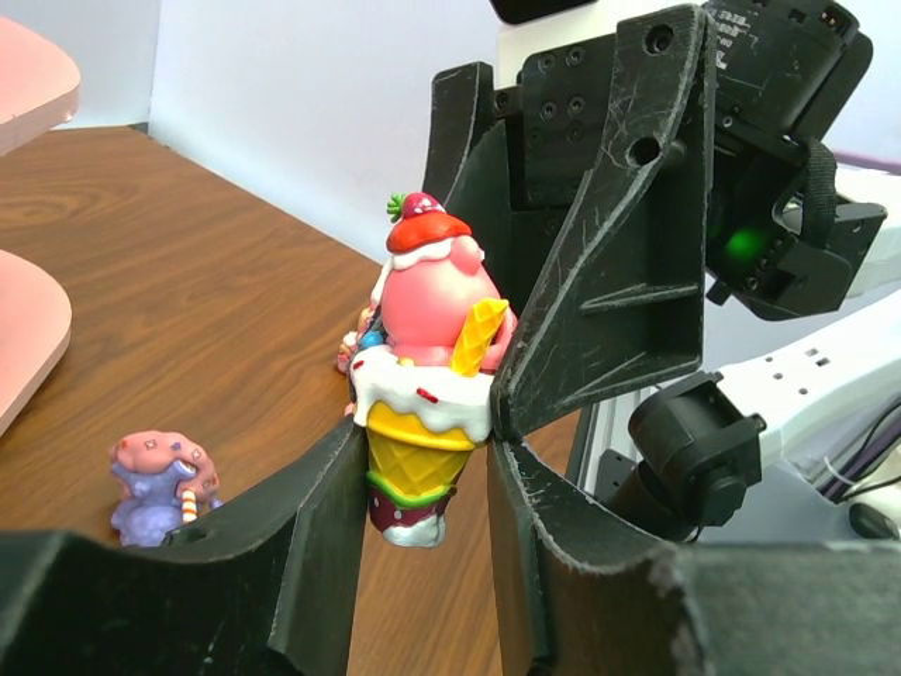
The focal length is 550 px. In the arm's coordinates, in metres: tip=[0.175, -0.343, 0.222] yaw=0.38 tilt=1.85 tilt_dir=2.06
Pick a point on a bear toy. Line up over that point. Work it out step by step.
Bear toy: pixel (430, 324)
Going straight down, the gripper lands at: (429, 433)
Error right in the picture: about -0.012 m
Error up in the picture: about -0.007 m, ignoring height (the point only appears above the landing spot because of the viewpoint)
Picture right, in the arm's axes = (cos(yaw), sin(yaw)) = (cos(0.38), sin(0.38)) = (0.929, 0.371)
Picture up, in the arm's axes = (-sin(yaw), cos(yaw)) = (-0.371, 0.929)
Move = error right * picture right + error up * picture up = -0.012 * (0.929, 0.371) + (-0.007) * (-0.371, 0.929) = (-0.009, -0.011) m
Target = tip + move = (0.175, -0.343) + (-0.009, -0.011) = (0.166, -0.354) m
Length of the move = sqrt((-0.009)^2 + (-0.011)^2) = 0.014 m
Lined up already (within 0.02 m)? 0.014 < 0.02, so yes
